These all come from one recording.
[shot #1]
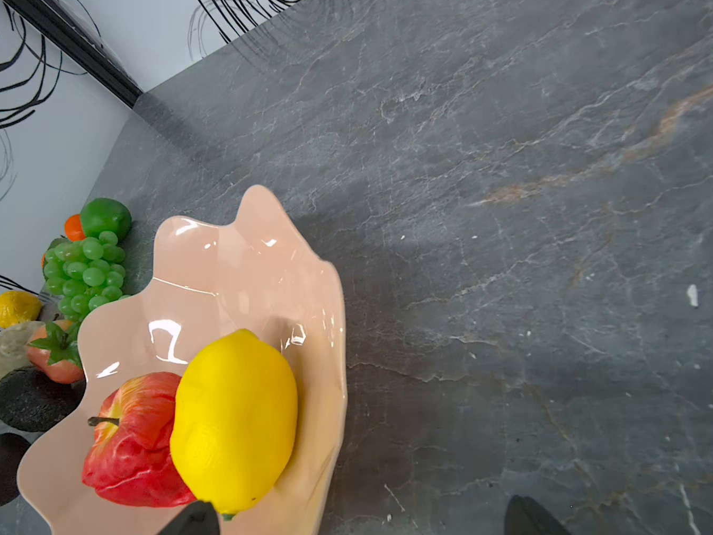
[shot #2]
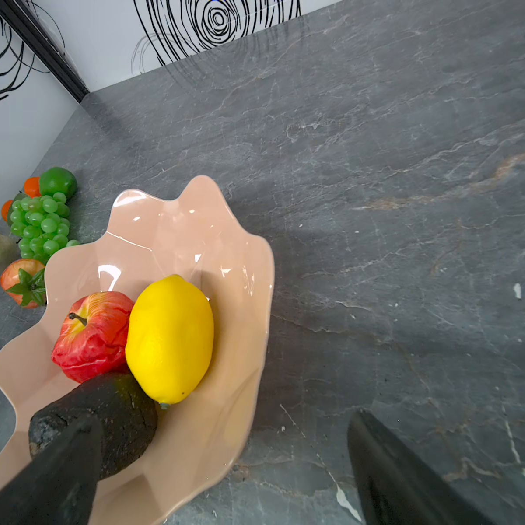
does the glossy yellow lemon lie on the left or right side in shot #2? Left.
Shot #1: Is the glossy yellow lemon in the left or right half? Left.
